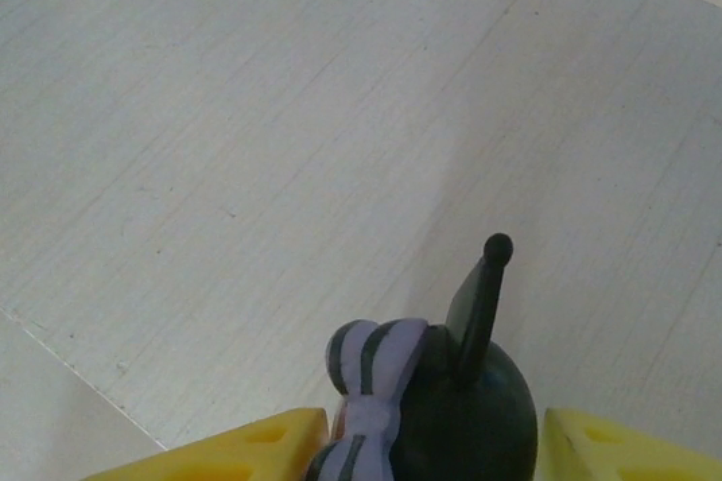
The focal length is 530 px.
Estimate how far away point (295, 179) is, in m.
0.149
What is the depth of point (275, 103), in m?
0.159
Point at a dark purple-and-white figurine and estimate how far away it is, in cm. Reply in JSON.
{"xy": [445, 442], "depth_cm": 7.2}
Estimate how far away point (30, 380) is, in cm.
19.2
